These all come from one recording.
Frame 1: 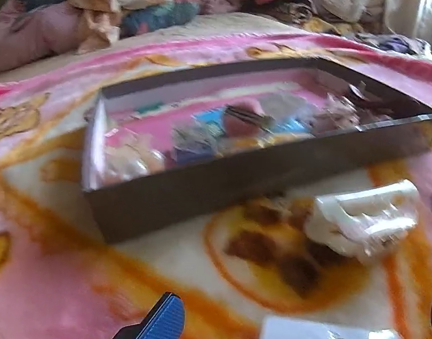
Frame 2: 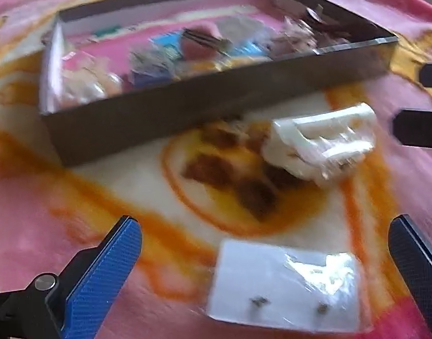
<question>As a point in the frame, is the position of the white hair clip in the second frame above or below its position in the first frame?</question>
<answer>Above</answer>
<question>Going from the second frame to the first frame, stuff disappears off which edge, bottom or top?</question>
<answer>Bottom</answer>
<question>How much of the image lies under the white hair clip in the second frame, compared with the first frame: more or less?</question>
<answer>More</answer>
